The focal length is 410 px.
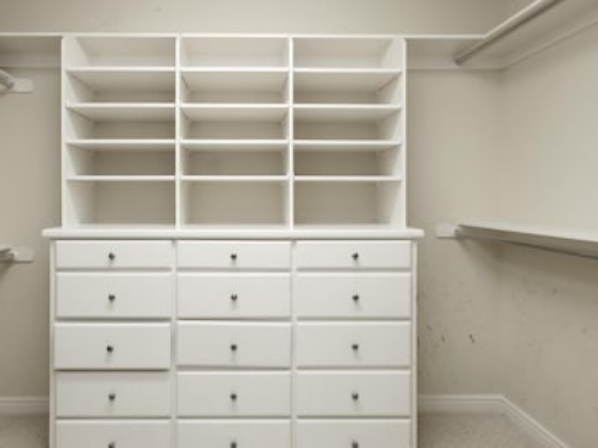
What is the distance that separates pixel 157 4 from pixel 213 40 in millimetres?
568

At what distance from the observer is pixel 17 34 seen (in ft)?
5.87

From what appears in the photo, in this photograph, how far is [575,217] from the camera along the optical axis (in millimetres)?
2094

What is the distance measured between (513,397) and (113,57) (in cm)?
297

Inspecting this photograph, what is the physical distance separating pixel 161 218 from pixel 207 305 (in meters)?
0.73

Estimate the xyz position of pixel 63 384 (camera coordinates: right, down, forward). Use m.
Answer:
(-1.08, 0.72, 1.75)

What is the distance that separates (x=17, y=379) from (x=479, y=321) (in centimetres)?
275

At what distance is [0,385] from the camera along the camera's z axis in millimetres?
2210

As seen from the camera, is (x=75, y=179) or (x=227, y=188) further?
(x=227, y=188)

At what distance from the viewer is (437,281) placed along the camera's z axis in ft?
8.51

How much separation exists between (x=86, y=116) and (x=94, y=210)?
54 cm

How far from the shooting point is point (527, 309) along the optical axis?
2451 mm

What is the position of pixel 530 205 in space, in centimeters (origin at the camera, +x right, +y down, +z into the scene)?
(120, -12, 238)

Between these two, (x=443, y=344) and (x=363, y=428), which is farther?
(x=443, y=344)

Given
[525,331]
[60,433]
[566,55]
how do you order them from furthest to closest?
1. [525,331]
2. [566,55]
3. [60,433]

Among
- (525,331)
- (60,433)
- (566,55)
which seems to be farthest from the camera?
(525,331)

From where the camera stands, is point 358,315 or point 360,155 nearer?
point 358,315

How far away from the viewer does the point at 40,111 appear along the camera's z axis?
7.04 feet

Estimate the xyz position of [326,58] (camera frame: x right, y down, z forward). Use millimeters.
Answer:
(132, -955, 2318)

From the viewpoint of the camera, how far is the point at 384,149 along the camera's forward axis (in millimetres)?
2274

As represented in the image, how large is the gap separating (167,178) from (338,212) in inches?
41.6

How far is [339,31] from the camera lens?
7.85 ft

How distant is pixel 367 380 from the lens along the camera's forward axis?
1.99 meters
